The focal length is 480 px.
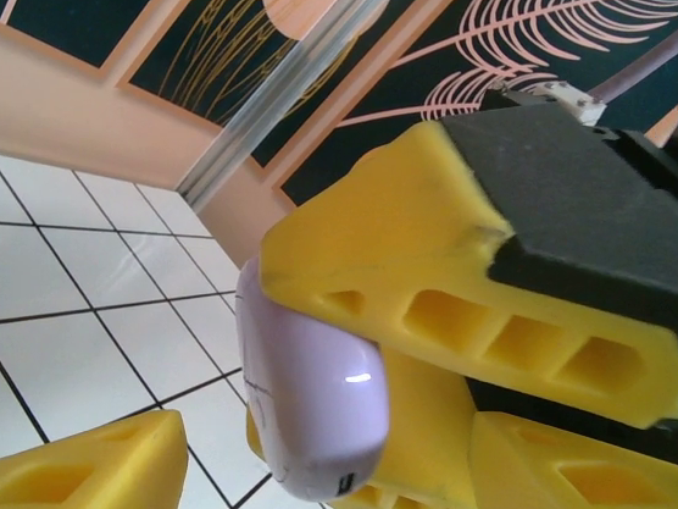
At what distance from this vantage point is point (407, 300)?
6.9cm

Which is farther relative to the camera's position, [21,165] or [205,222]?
[205,222]

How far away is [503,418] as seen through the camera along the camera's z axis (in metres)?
0.089

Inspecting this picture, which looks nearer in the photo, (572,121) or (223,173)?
(572,121)

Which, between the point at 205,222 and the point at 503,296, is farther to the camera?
the point at 205,222

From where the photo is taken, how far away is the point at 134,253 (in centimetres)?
51.6

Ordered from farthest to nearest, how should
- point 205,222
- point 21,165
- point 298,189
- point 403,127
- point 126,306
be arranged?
point 205,222 > point 298,189 > point 403,127 > point 21,165 > point 126,306

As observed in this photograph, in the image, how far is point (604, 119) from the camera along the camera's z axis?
2.029 ft

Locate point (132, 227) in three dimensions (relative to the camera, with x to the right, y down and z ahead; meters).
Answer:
(-0.240, -0.031, 0.550)

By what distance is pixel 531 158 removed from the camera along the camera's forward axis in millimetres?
76

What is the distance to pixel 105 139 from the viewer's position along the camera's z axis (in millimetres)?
588

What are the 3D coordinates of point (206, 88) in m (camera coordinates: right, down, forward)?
(-0.180, -0.226, 0.649)

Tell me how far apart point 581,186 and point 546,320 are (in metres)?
0.021

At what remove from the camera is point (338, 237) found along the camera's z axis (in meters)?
0.074

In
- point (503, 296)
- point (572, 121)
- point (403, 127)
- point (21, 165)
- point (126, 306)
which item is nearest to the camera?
point (503, 296)

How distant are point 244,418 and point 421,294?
416 millimetres

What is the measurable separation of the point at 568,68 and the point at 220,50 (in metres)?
0.451

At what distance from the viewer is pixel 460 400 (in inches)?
5.04

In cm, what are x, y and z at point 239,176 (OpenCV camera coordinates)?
(-16.2, -12.7, 78.0)

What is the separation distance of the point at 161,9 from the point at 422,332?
0.548 metres

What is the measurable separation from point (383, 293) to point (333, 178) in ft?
2.212

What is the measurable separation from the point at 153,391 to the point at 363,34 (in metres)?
0.580

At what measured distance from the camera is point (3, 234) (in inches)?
15.18
